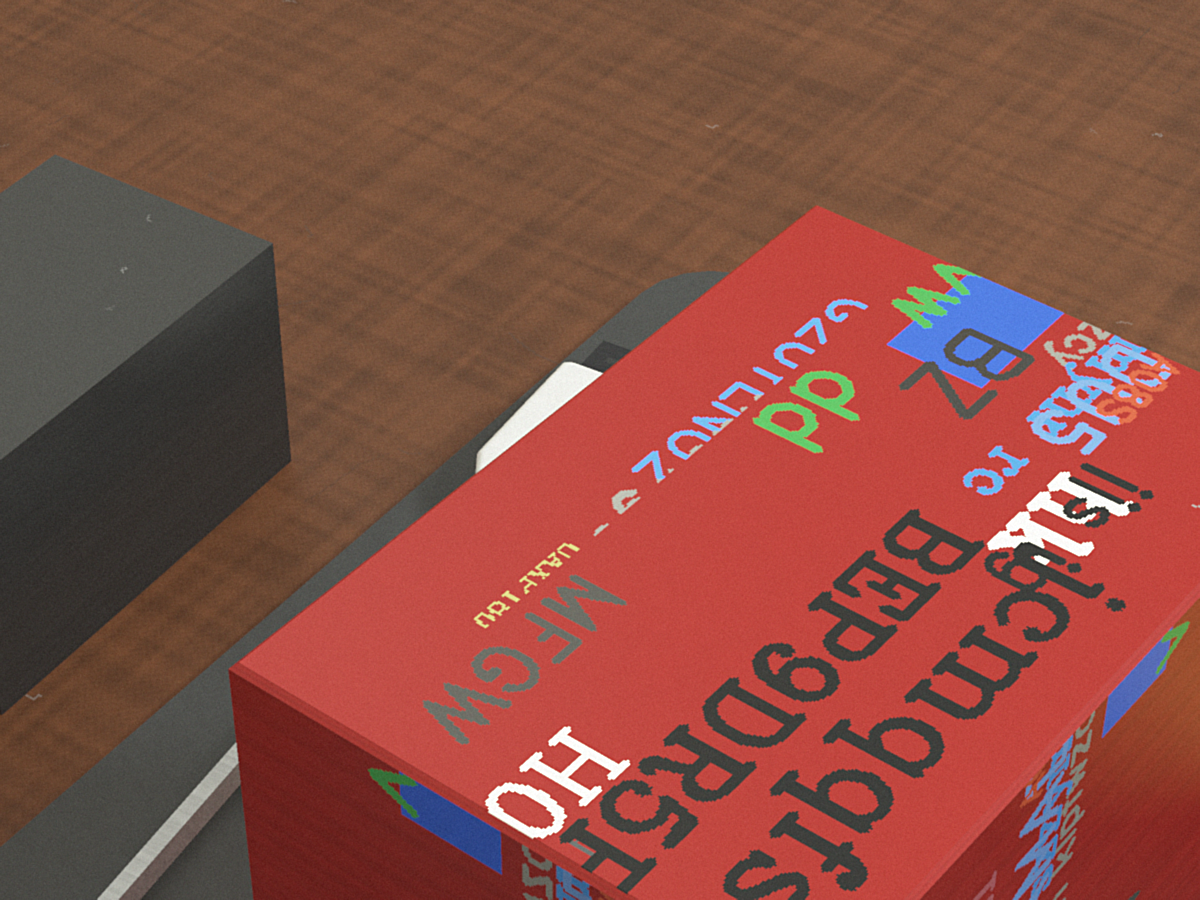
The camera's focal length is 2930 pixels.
Which one is deeper in the image, pixel (979, 2) or pixel (1087, 896)?
pixel (979, 2)
Which one is deeper in the image, pixel (652, 687) or pixel (281, 237)?
pixel (281, 237)
Let me check the distance from pixel (321, 603) to pixel (652, 687).
~3.6 cm
Depth reading at pixel (321, 603)?
~29.8 cm
Measure pixel (956, 811) to pixel (771, 539), straight line.
~4.2 cm
How far is pixel (281, 237) from pixel (979, 2)?
~14.8 cm
Pixel (771, 539) closer than 39 cm to the lens?
yes
Can you tell how far pixel (956, 811) is from the camera?
~27.6 cm
